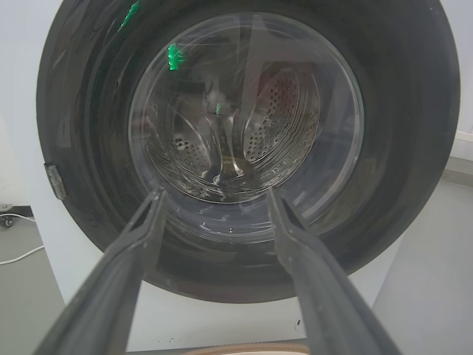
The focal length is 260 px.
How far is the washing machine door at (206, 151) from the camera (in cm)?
31.3
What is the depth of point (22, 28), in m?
0.272
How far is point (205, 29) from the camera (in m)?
0.292
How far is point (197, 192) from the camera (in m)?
0.441
